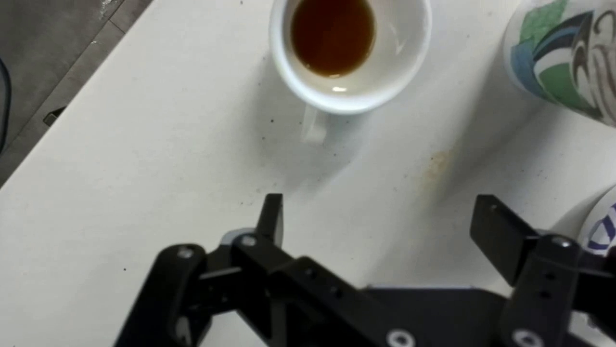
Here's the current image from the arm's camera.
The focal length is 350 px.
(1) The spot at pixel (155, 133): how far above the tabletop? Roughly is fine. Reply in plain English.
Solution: The spot at pixel (155, 133) is 0.00 m above the tabletop.
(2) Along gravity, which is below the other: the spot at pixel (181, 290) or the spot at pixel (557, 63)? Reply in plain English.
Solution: The one that's lower is the spot at pixel (557, 63).
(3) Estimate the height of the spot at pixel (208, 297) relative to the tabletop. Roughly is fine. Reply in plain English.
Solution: Measured up from the tabletop, the spot at pixel (208, 297) is at 0.10 m.
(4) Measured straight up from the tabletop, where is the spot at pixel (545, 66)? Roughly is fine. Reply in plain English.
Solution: The spot at pixel (545, 66) is 0.04 m above the tabletop.
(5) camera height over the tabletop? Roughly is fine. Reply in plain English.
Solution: The lens's height over the tabletop is 0.19 m.
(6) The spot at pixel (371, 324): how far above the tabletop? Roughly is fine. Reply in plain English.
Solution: Relative to the tabletop, the height of the spot at pixel (371, 324) is 0.14 m.
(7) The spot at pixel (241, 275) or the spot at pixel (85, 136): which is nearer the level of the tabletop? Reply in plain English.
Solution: Of the spot at pixel (241, 275) and the spot at pixel (85, 136), the spot at pixel (85, 136) is lower.
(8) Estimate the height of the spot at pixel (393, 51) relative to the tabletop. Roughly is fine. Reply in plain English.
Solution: Relative to the tabletop, the height of the spot at pixel (393, 51) is 0.03 m.
